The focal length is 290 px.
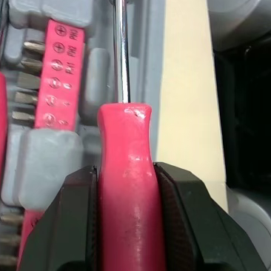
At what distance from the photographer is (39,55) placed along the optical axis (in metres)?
0.117

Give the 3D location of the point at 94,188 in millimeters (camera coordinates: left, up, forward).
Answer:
(12, -15, 82)

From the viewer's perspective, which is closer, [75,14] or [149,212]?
[149,212]

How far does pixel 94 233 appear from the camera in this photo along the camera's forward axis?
6.5 cm

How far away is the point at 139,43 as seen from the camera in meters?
0.128

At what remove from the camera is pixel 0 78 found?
0.105 m

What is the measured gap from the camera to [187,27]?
0.150m

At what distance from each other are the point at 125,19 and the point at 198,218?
0.280ft

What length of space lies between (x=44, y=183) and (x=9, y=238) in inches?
0.91

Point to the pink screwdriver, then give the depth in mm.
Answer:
[123, 155], 87 mm

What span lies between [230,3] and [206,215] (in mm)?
260

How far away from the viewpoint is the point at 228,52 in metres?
0.314

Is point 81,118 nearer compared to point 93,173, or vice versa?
point 93,173

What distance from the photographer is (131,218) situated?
0.079 m

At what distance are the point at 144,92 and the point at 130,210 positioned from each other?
58 millimetres

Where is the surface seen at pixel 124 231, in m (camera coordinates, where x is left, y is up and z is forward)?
(0.003, -0.026, 0.077)

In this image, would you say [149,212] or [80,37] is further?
[80,37]

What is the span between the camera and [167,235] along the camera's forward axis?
0.078 metres
